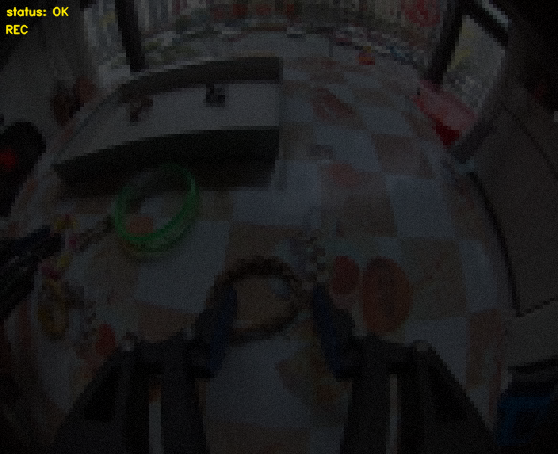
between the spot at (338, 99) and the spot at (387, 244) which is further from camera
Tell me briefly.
It would be the spot at (338, 99).

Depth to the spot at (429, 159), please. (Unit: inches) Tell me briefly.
It's roughly 7.0 inches from the lens.

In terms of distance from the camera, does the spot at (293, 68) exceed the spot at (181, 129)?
Yep.

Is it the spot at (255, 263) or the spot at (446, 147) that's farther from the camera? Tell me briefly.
the spot at (446, 147)

